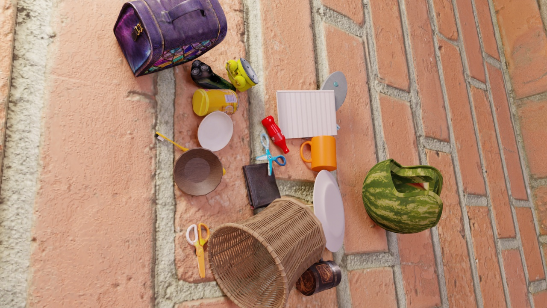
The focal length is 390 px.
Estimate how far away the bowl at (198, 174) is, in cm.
93.1
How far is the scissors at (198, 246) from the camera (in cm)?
91.4
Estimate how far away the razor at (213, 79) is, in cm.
102.1
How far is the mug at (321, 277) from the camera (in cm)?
109.5
